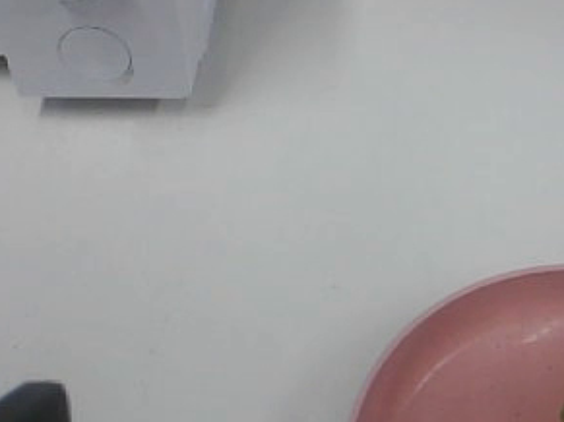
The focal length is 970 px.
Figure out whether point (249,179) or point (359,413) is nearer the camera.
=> point (359,413)
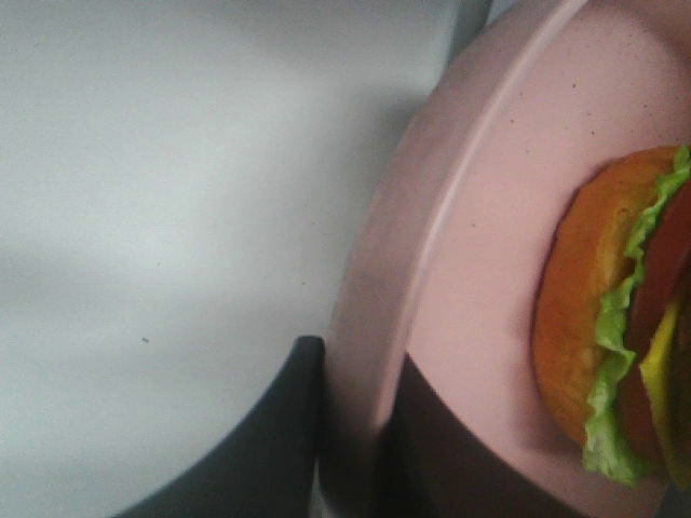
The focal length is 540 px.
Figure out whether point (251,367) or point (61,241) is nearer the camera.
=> point (61,241)
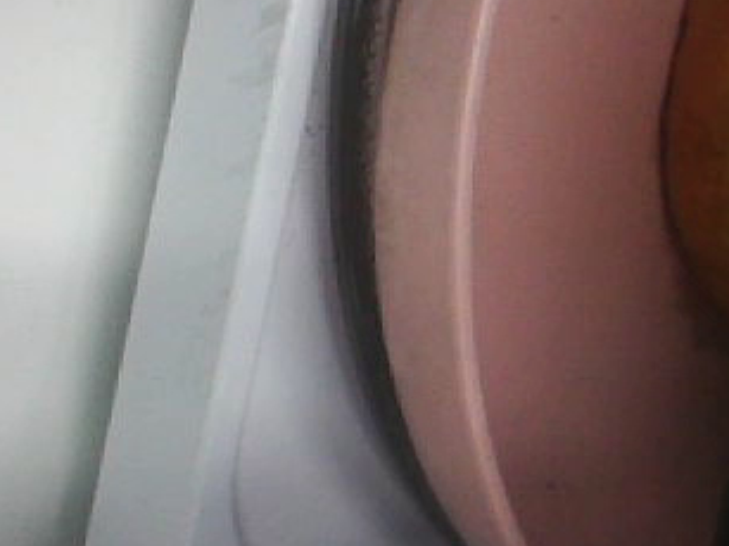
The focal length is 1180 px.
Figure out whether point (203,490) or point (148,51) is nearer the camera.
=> point (203,490)
